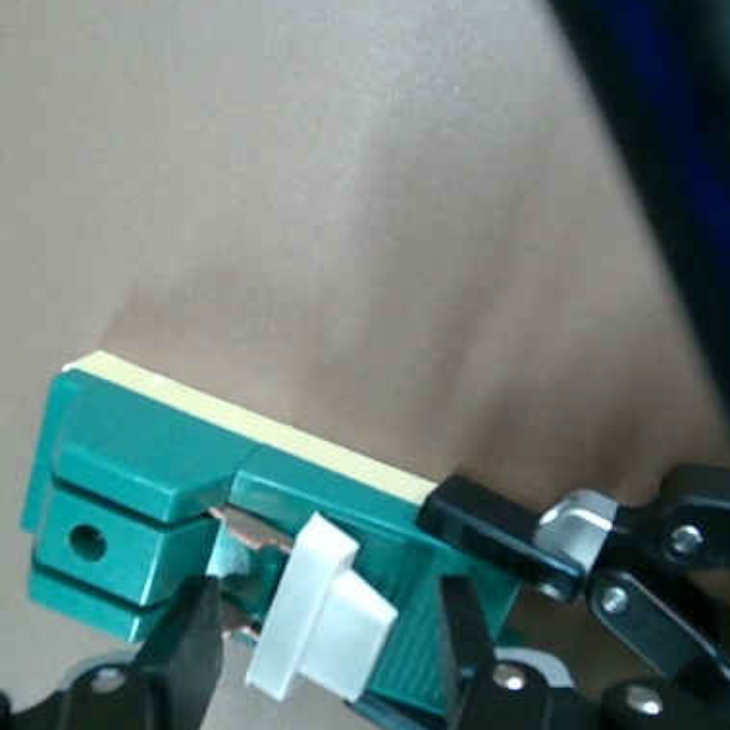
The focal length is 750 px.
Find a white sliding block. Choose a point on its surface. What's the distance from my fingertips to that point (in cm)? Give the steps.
Where the fingertips would meet: pixel (325, 623), depth ≈ 16.4 cm
White sliding block: pixel (316, 609), depth ≈ 15.3 cm
Forward = object depth - fingertip depth = 15.3 - 16.4 = -1.1 cm
Right of the fingertips ≈ -0.1 cm
Down from the fingertips ≈ -0.7 cm
Distance = sqrt(forward^2 + right^2 + down^2) = sqrt((-1.1)^2 + (-0.1)^2 + (-0.7)^2) = 1.3 cm
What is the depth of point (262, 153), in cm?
17.7
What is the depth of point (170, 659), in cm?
12.7
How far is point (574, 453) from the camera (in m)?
0.180
